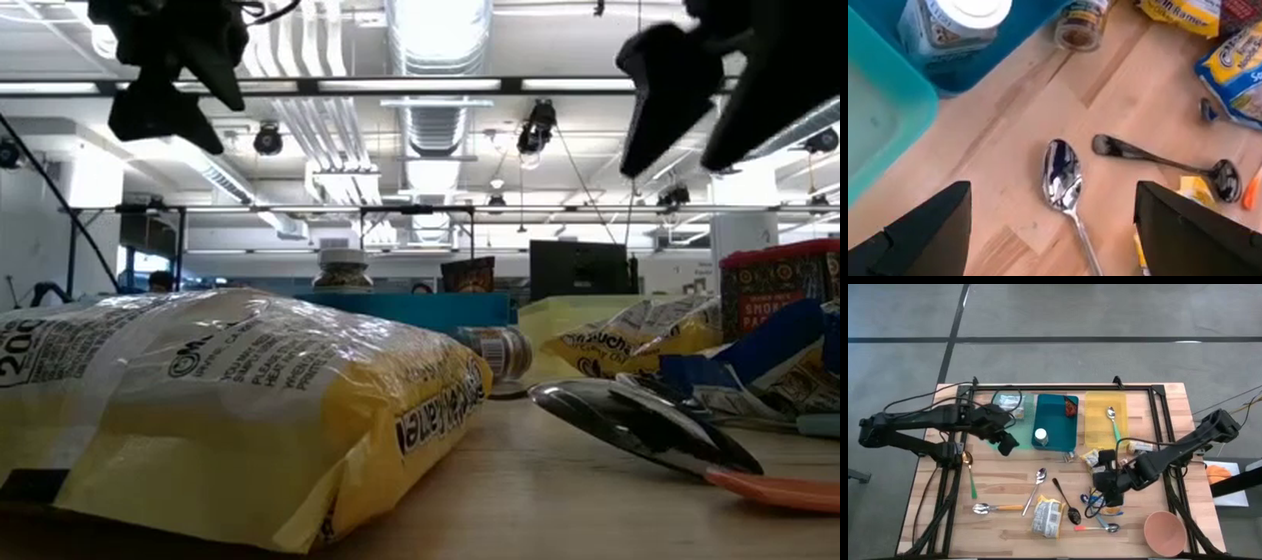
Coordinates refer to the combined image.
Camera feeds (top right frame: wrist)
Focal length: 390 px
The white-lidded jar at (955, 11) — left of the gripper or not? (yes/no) yes
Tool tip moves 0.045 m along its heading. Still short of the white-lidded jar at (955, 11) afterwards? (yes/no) yes
